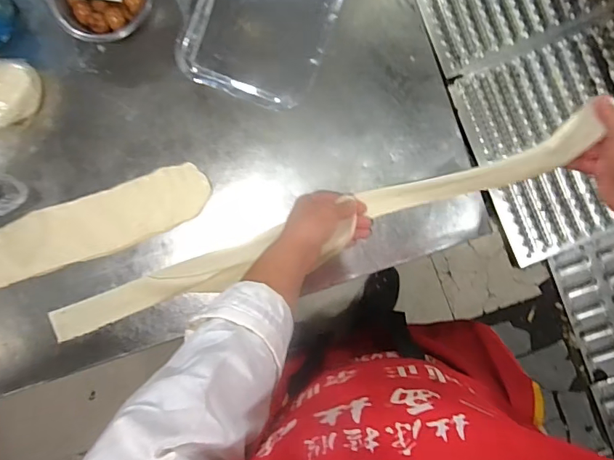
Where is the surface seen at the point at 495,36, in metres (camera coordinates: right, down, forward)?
(0.553, -0.568, 1.316)

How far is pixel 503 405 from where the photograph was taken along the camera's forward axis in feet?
1.655

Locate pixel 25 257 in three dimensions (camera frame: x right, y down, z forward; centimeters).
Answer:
(-39.5, 3.8, 66.2)

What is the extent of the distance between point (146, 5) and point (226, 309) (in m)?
0.427

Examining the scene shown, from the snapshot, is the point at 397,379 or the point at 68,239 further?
the point at 68,239

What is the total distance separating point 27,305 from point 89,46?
1.249ft

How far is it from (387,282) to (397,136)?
827mm

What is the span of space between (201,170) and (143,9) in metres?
0.220

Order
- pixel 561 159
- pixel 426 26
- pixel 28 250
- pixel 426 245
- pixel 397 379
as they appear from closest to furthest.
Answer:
pixel 397 379 → pixel 561 159 → pixel 426 245 → pixel 28 250 → pixel 426 26

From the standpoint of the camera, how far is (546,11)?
1315mm

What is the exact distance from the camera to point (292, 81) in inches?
24.03

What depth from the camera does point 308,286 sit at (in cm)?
62.0

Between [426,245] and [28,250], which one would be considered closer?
[426,245]

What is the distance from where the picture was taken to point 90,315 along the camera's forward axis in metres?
0.653

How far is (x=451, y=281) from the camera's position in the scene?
4.491ft

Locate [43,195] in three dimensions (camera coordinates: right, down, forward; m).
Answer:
(-0.379, -0.050, 0.677)

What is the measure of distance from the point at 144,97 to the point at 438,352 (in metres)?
0.535

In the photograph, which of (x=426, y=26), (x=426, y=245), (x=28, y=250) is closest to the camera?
(x=426, y=245)

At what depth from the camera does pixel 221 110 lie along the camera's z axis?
0.620 meters

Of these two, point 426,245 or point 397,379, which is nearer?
point 397,379

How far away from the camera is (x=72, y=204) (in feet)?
2.100

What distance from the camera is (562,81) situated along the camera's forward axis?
1.307 meters

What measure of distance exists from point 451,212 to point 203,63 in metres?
0.388
